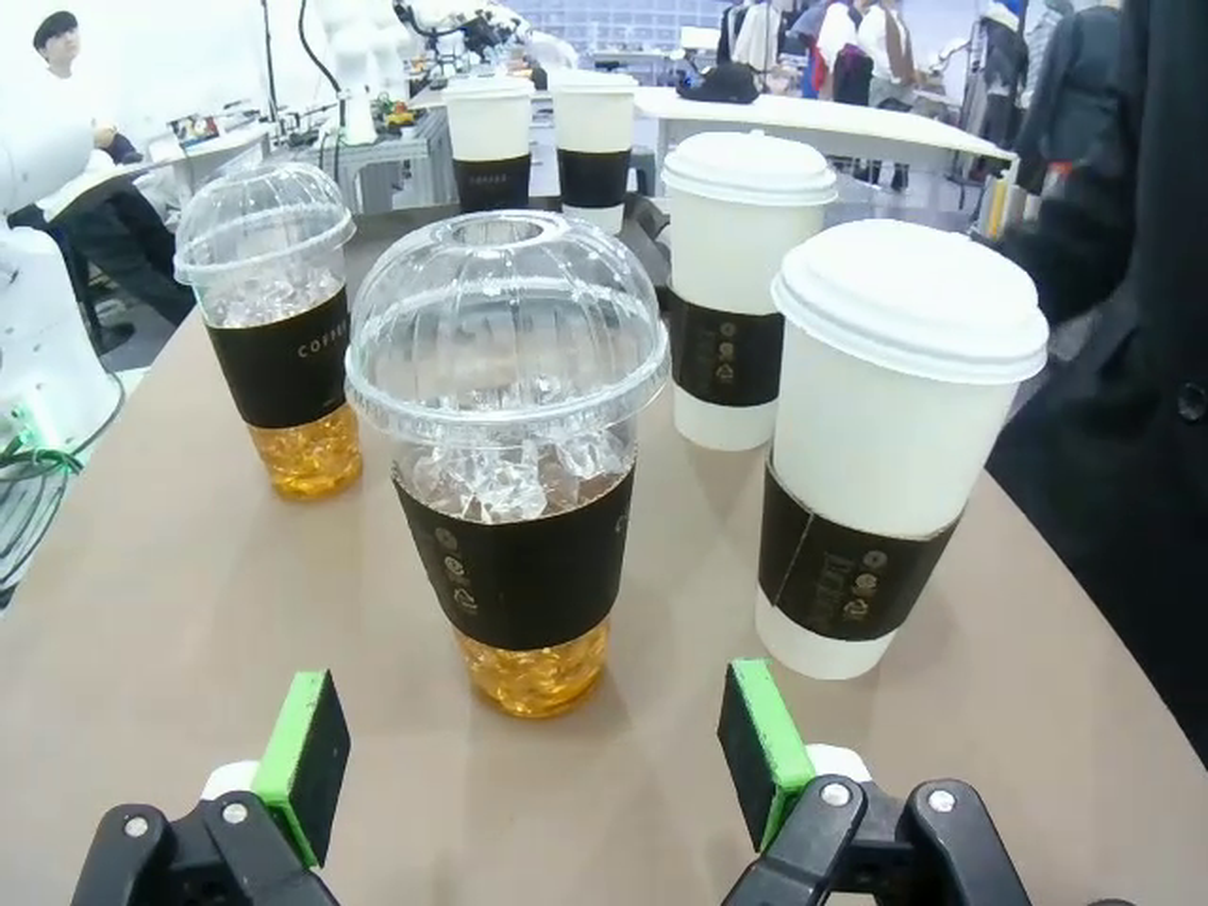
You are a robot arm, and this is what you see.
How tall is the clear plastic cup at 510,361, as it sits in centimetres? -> approximately 17.7 cm
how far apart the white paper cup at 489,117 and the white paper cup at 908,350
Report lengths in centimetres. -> approximately 52.7 cm
